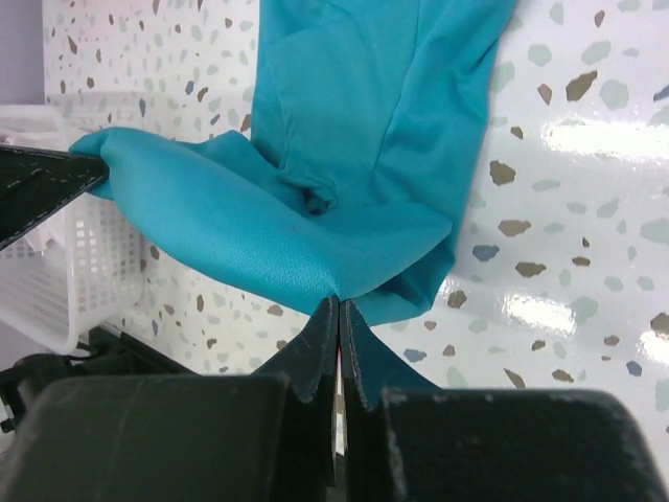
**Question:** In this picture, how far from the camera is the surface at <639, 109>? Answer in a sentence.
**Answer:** I'd estimate 23.9 cm.

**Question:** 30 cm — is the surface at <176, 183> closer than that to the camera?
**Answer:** yes

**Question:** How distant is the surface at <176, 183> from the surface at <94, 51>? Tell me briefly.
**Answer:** approx 46.6 cm

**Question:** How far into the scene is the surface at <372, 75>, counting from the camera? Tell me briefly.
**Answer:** Close to 31.7 cm.

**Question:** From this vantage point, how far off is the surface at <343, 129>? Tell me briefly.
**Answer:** Somewhere near 33.7 cm.

